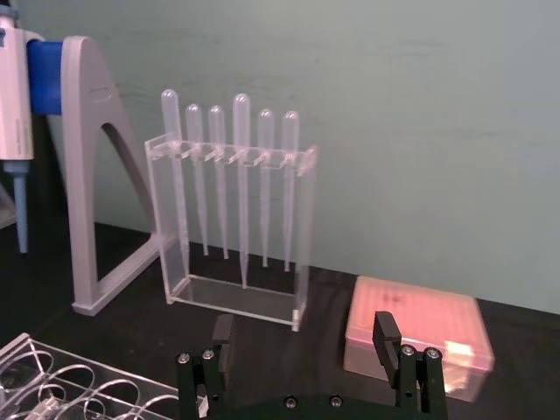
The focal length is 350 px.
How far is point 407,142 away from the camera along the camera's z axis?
0.636 meters

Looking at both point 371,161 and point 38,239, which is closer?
point 38,239

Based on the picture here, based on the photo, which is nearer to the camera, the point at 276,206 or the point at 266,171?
the point at 266,171

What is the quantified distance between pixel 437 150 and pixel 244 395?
1.745 feet

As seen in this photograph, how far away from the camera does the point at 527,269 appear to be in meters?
0.671

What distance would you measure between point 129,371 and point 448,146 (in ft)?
1.961

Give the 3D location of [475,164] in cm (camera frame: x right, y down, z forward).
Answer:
(35.3, -8.4, 61.6)

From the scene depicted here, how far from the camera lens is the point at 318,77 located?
2.092 feet

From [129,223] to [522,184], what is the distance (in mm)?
926

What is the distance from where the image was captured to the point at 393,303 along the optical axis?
330 mm

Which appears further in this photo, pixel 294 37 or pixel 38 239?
pixel 294 37

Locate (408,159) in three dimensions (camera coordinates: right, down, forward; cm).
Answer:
(24.3, -9.6, 64.8)

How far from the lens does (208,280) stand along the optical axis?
422 mm

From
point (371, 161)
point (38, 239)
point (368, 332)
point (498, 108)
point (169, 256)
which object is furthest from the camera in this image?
point (371, 161)

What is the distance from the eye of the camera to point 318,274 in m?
0.451

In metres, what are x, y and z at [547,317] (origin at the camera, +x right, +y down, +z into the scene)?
(0.306, 0.122, 0.390)

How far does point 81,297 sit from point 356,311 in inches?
11.38

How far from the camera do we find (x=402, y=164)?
655 millimetres

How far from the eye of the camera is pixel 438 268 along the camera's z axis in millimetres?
728

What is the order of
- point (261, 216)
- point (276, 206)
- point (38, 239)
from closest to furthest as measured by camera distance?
point (261, 216)
point (38, 239)
point (276, 206)

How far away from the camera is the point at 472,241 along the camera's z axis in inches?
26.76

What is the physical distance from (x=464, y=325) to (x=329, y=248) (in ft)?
1.608

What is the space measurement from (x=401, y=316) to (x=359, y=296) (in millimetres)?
44
